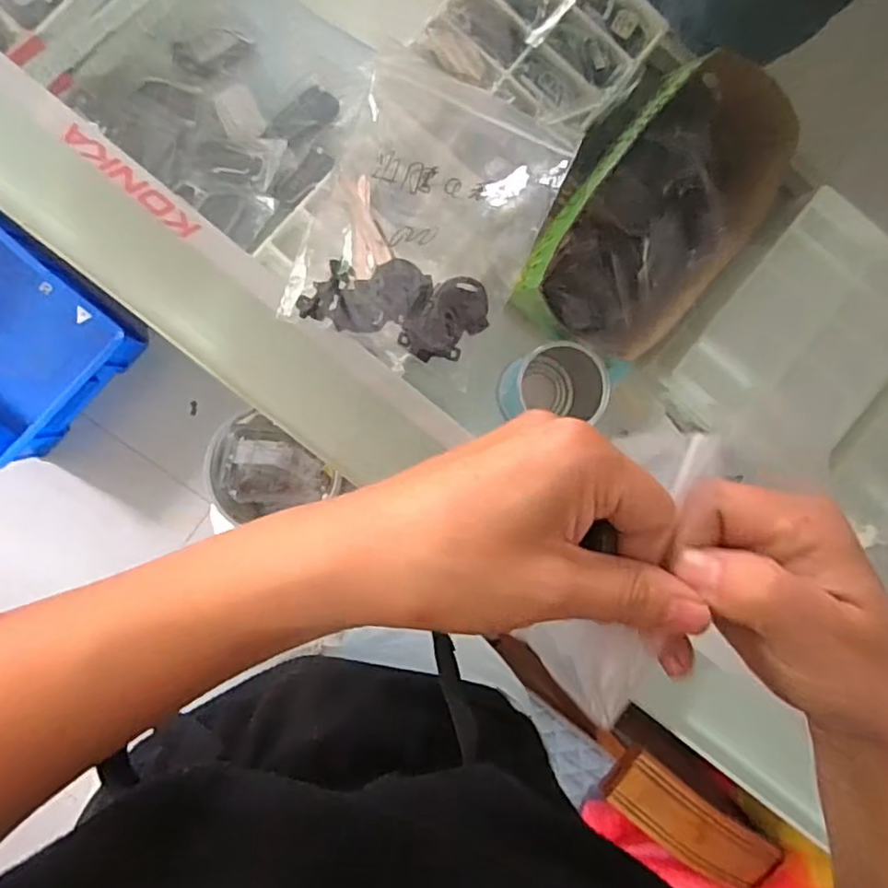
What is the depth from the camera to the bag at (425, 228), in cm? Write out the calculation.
Opposite edges: (485, 90), (361, 344)
Real size across the line of sight ≈ 15.4 cm
Apparent size = √((485 - 361)² + (344 - 90)²) = 283 px
Focal length ≈ 640 px
Distance = focal length × real size / apparent size = 640 × 15.4 / 283 = 34.8 cm
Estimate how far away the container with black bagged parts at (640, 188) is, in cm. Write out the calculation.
Opposite edges: (737, 55), (591, 347)
Real size across the line of sight ≈ 31.4 cm
Apparent size = √((737 - 591)² + (347 - 55)²) = 326 px
Distance = focal length × real size / apparent size = 640 × 31.4 / 326 = 61.6 cm
